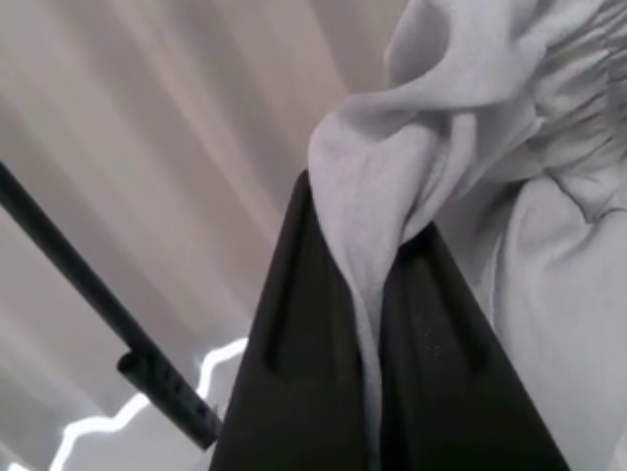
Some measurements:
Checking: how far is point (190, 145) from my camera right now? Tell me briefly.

The distance from the camera to point (190, 145) is 120.2 cm.

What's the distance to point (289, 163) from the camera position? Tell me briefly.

Point (289, 163) is at a depth of 130.2 cm.

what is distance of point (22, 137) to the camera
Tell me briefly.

Along the camera's viewing axis, point (22, 137) is 105.8 cm out.

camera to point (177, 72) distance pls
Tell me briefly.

Point (177, 72) lies at roughly 110.4 cm from the camera.

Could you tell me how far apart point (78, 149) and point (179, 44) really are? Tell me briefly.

Point (78, 149) and point (179, 44) are 25.6 cm apart.

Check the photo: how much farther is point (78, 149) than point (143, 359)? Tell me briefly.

The difference in camera distance, point (78, 149) minus point (143, 359), is 49.9 cm.

